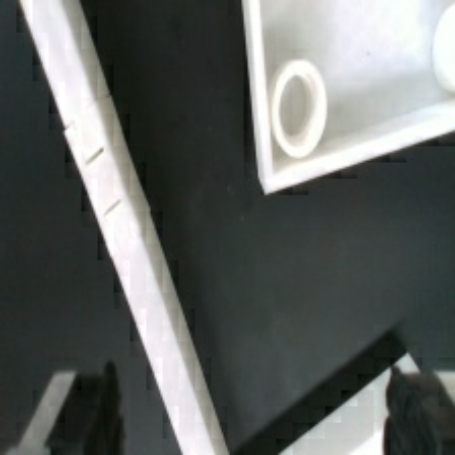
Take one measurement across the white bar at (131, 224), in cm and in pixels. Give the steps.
True size ≈ 3.2 cm
Opposite edges: (102, 234), (151, 218)
Size in the image = √((151 − 102)² + (234 − 218)²) = 52 px
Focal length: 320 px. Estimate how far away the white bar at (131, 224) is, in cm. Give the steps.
Distance from the camera = focal length × true size / size in the image = 320 × 3.2 / 52 = 19.7 cm
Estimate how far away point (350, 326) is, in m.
0.249
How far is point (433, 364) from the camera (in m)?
0.260
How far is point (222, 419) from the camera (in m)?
0.258
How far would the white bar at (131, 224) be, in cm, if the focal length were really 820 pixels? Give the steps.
Distance from the camera = focal length × true size / size in the image = 820 × 3.2 / 52 = 50.5 cm
